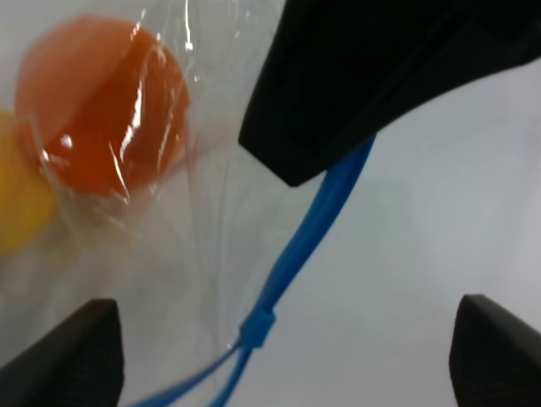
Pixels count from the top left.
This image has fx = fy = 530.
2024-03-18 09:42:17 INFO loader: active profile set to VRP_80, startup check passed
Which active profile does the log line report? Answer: VRP_80
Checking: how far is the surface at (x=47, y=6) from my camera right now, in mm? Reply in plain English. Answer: The scene depth at the surface at (x=47, y=6) is 309 mm.
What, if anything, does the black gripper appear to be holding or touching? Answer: A blue cord or strap
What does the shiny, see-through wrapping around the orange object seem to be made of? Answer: Clear plastic
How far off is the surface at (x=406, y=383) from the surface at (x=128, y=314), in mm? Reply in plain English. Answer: The distance separating the surface at (x=128, y=314) and the surface at (x=406, y=383) is roughly 120 mm.
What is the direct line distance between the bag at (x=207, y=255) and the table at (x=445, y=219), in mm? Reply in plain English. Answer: The distance separating the bag at (x=207, y=255) and the table at (x=445, y=219) is roughly 106 mm.
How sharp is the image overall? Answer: The image is rather soft and blurry, especially toward the edges.
